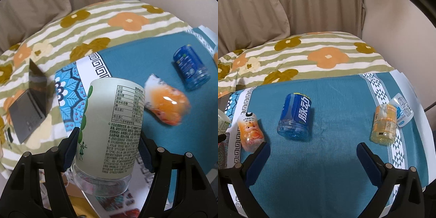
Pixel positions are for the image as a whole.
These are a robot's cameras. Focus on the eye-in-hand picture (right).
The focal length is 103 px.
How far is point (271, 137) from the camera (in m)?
0.240
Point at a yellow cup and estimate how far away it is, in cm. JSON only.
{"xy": [384, 124], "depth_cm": 17.2}
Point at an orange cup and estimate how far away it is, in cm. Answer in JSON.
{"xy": [251, 132], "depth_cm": 19.1}
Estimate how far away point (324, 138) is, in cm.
22.8
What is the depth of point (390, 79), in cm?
29.4
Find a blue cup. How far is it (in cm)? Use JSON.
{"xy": [296, 116], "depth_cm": 19.3}
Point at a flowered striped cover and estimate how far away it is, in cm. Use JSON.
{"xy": [295, 57], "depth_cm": 67.4}
